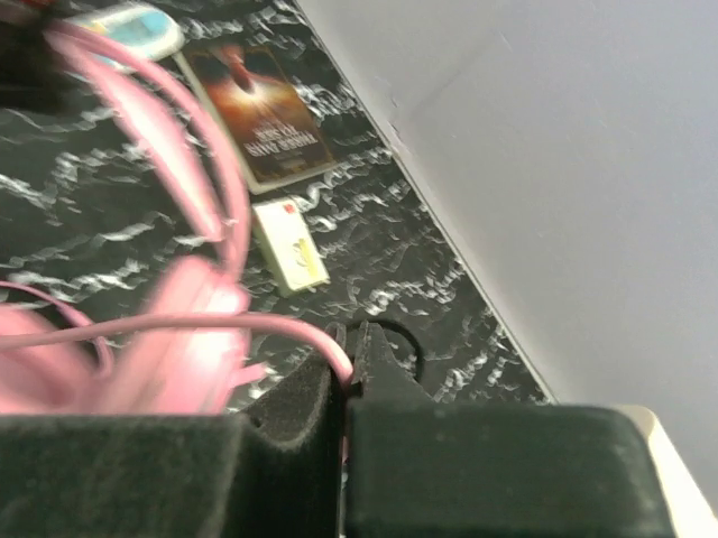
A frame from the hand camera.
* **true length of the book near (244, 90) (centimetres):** 22.5
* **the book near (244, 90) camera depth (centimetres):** 65.5
